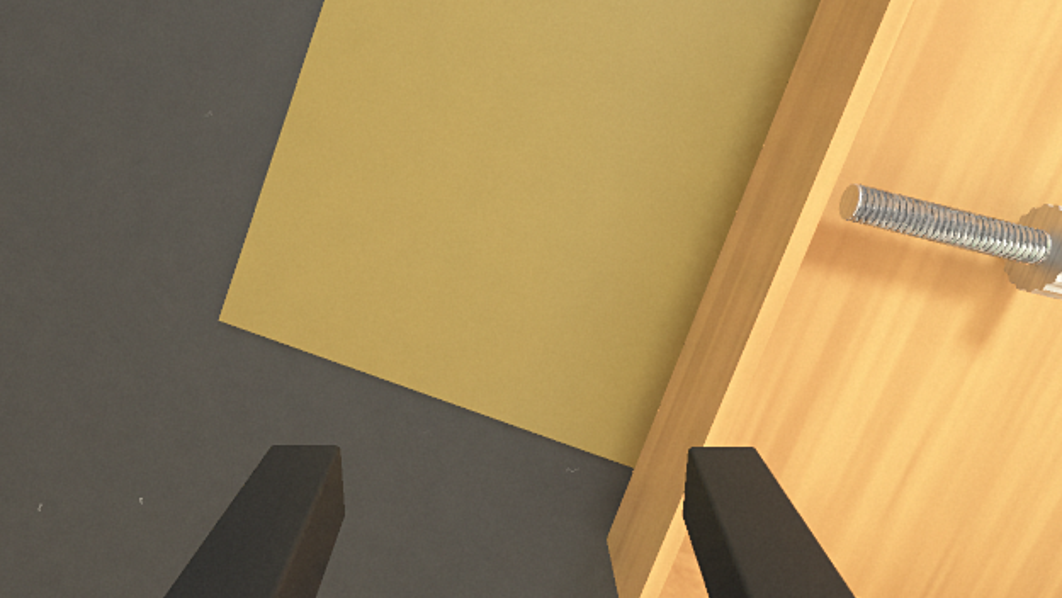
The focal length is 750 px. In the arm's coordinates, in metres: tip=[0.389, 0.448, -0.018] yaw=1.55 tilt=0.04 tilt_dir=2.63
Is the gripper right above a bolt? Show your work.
Bolt: pixel (1035, 248)
Going straight down, the gripper lands at: (510, 306)
Error right in the picture ≈ 0.109 m
Error up in the picture ≈ 0.019 m
Picture right, in the arm's axes = (cos(yaw), sin(yaw)) = (cos(1.55), sin(1.55)) = (0.021, 1.000)
Picture up, in the arm's axes = (-sin(yaw), cos(yaw)) = (-1.000, 0.021)
Move = error right × picture right + error up × picture up = 0.109 × (0.021, 1.000) + 0.019 × (-1.000, 0.021) = (-0.017, 0.109) m
New position = tip + move = (0.389, 0.448) + (-0.017, 0.109) = (0.372, 0.557) m
Distance to move = √((-0.017)² + 0.109²) = 0.110 m
Lined up (within 0.02 m)? 0.110 ≥ 0.02, so no
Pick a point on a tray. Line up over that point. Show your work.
Tray: pixel (923, 349)
Going straight down, the gripper lands at: (510, 306)
Error right in the picture ≈ 0.096 m
Error up in the picture ≈ -0.009 m
Picture right, in the arm's axes = (cos(yaw), sin(yaw)) = (cos(1.55), sin(1.55)) = (0.021, 1.000)
Picture up, in the arm's axes = (-sin(yaw), cos(yaw)) = (-1.000, 0.021)
Move = error right × picture right + error up × picture up = 0.096 × (0.021, 1.000) + (-0.009) × (-1.000, 0.021) = (0.011, 0.096) m
New position = tip + move = (0.389, 0.448) + (0.011, 0.096) = (0.400, 0.544) m
Distance to move = √(0.011² + 0.096²) = 0.097 m
Lined up to begin with (within 0.02 m)? 0.097 ≥ 0.02, so no
